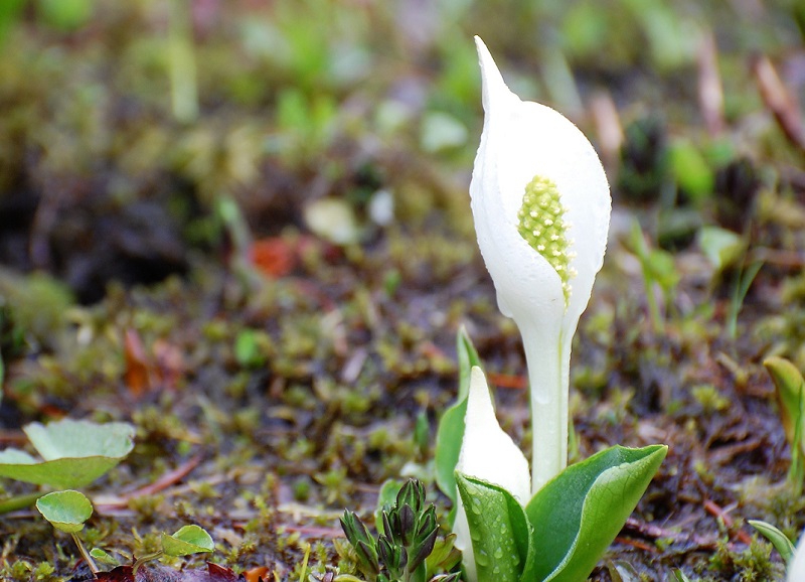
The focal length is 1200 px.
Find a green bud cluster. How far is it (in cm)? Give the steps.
Position in the image: (547, 228)
Edge pixels: (533, 177), (567, 305)
Size in the image = √((567 - 533)² + (305 - 177)²) = 132 px
Actual size ≈ 4.0 cm
Distance from the camera = focal length × actual size / size in the image = 1200 × 4.0 / 132 = 36.4 cm
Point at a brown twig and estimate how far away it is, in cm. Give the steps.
Position in the image: (151, 486)
Edge pixels: (99, 511), (200, 461)
Size in the image = √((200 - 99)² + (511 - 461)²) = 113 px
Actual size ≈ 4.5 cm
Distance from the camera = focal length × actual size / size in the image = 1200 × 4.5 / 113 = 47.8 cm
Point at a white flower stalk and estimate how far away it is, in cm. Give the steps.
Position in the image: (538, 243)
Edge pixels: (482, 41), (558, 468)
Size in the image = √((558 - 482)² + (468 - 41)²) = 434 px
Actual size ≈ 13.4 cm
Distance from the camera = focal length × actual size / size in the image = 1200 × 13.4 / 434 = 37.1 cm
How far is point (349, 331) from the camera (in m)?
0.578
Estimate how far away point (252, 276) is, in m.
0.619
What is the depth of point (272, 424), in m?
0.530
